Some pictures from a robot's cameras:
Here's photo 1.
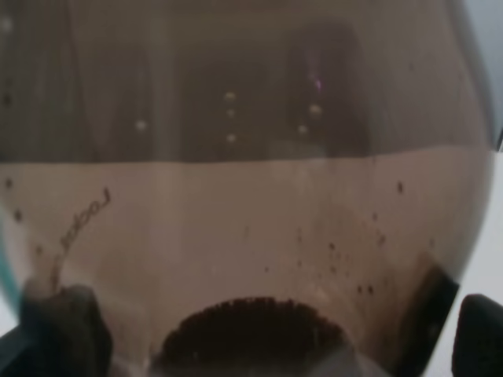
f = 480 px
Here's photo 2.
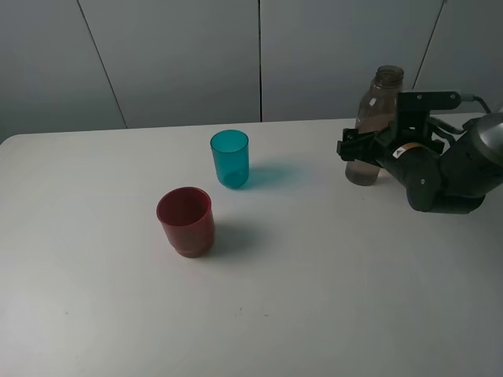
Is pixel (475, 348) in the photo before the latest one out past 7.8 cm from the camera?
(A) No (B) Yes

(B) Yes

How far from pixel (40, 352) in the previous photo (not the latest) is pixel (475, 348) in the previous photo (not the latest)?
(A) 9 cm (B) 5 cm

(A) 9 cm

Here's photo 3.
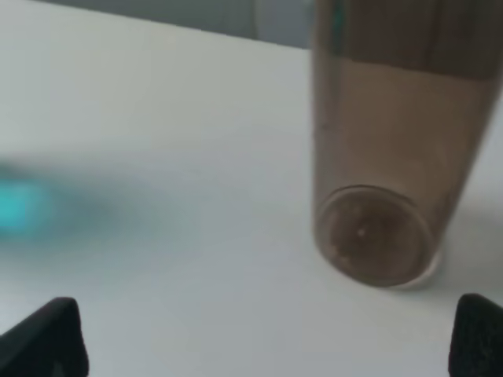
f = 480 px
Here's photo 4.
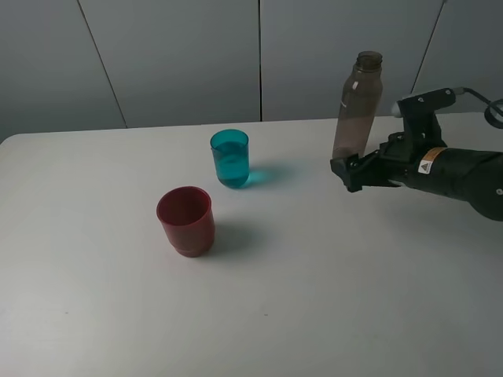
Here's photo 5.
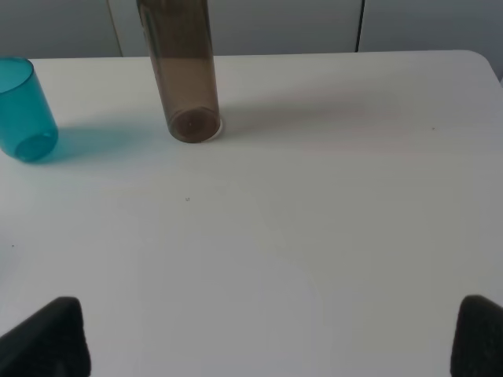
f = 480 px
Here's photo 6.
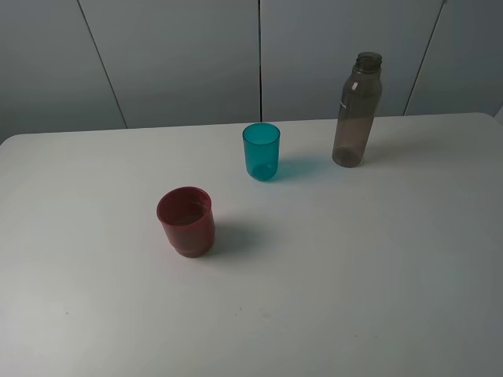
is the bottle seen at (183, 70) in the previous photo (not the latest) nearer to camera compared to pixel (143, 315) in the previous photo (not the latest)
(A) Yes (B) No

(B) No

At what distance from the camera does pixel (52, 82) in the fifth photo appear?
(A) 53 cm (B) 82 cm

(A) 53 cm

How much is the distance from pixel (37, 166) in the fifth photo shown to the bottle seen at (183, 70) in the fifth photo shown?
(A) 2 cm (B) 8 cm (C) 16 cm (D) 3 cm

(C) 16 cm

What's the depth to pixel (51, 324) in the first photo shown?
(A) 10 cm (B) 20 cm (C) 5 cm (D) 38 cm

(A) 10 cm

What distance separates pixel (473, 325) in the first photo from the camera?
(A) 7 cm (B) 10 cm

(B) 10 cm

